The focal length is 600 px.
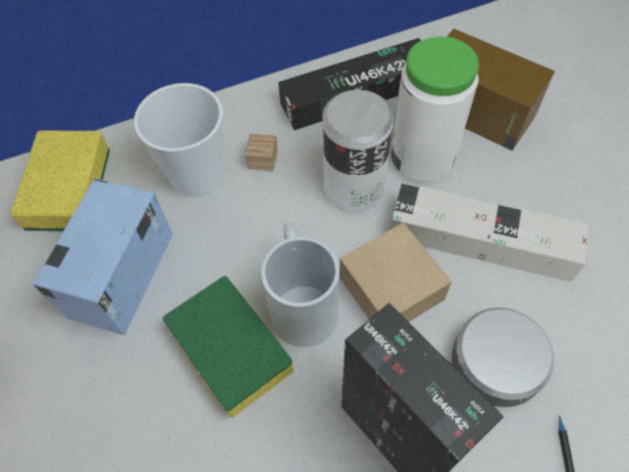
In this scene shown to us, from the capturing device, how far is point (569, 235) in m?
0.579

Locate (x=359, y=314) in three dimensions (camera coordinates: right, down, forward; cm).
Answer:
(4.4, 7.7, 58.6)

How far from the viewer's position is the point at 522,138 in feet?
2.267

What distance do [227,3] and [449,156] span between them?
1.698 metres

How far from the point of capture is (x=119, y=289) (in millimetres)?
546

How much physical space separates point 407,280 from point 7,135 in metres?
1.660

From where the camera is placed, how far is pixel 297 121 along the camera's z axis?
69.2 centimetres

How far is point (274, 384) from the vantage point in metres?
0.547

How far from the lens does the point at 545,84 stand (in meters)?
0.634

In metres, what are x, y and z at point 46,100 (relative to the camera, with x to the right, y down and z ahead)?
(-0.844, -0.426, 1.886)

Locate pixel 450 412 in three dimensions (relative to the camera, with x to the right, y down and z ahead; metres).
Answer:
(0.083, 0.108, 0.366)

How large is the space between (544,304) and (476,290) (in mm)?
67

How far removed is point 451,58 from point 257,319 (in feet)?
0.987

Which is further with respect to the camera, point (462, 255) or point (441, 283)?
point (462, 255)

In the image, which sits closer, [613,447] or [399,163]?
[613,447]

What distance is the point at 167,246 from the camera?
0.630 metres

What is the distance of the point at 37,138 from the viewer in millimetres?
665

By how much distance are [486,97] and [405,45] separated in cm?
13.3

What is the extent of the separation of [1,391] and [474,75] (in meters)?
0.524

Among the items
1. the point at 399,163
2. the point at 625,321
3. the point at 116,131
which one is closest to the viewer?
the point at 625,321

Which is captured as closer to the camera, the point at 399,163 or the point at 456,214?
the point at 456,214

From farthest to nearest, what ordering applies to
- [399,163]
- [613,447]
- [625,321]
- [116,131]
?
1. [116,131]
2. [399,163]
3. [625,321]
4. [613,447]

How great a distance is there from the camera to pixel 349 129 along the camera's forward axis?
0.547m
